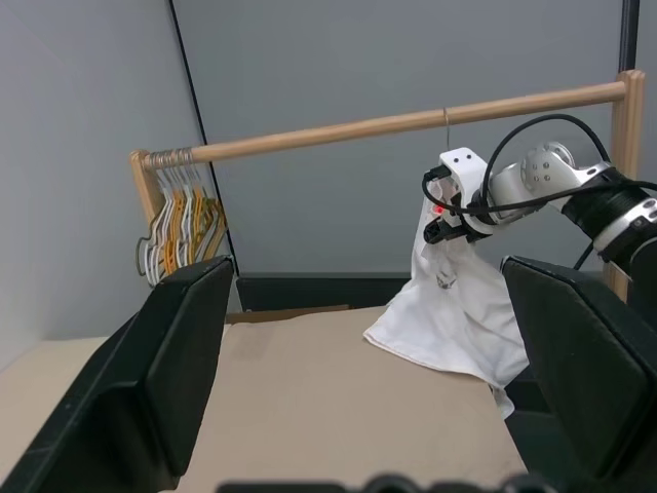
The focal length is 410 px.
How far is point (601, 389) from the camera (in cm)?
6.7
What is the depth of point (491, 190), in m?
0.43
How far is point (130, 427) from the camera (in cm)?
6.2
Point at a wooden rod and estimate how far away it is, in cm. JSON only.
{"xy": [606, 92], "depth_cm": 52.7}
